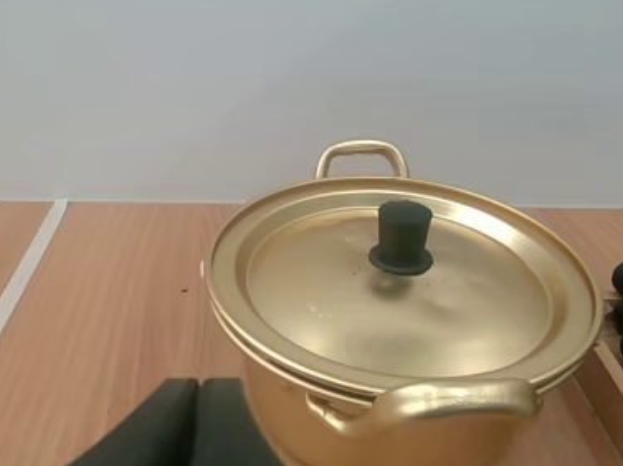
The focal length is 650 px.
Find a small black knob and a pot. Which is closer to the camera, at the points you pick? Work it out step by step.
Small black knob: pixel (402, 238), depth ≈ 27.3 cm
Pot: pixel (399, 392), depth ≈ 20.2 cm
Depths: 20.2 < 27.3
Closer to the camera: pot
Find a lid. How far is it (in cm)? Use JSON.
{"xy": [318, 286], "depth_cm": 27.5}
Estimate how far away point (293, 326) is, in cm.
25.6
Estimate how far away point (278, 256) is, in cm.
30.0
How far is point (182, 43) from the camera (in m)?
0.434
